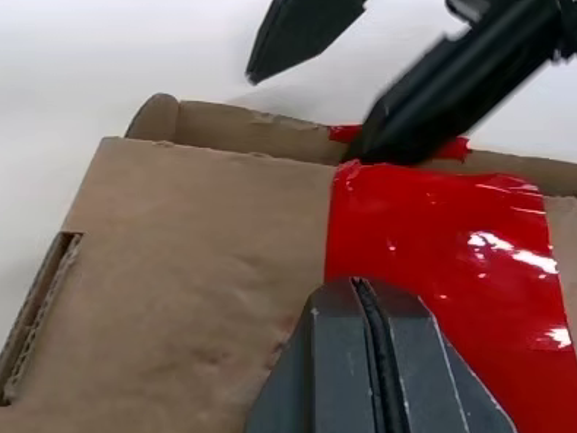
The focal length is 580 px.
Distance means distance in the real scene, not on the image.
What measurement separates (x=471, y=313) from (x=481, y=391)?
0.140 ft

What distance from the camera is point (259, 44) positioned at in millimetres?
211

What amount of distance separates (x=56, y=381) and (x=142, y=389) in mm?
14

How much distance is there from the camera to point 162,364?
96 millimetres

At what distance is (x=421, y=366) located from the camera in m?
0.07

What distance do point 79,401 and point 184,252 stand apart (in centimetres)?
3.4

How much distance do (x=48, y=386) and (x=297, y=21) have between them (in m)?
0.16

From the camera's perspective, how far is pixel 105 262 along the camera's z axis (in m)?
0.11

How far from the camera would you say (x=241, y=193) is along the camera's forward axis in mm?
127

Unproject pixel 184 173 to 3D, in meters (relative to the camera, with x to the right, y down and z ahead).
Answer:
(-0.023, -0.009, 0.129)

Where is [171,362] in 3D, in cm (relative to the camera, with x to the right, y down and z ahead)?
(-2.0, 2.5, 9.7)

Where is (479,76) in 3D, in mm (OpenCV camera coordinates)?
(51, -37, 154)

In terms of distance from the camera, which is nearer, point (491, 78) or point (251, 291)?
point (251, 291)

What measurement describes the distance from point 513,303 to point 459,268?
1.3 cm

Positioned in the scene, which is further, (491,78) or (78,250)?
(491,78)

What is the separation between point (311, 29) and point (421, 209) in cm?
11.1

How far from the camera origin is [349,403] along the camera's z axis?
0.203ft

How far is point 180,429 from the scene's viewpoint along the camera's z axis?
89 mm

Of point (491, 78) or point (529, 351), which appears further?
point (491, 78)

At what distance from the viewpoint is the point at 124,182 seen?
4.95 inches

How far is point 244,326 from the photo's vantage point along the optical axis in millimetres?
103
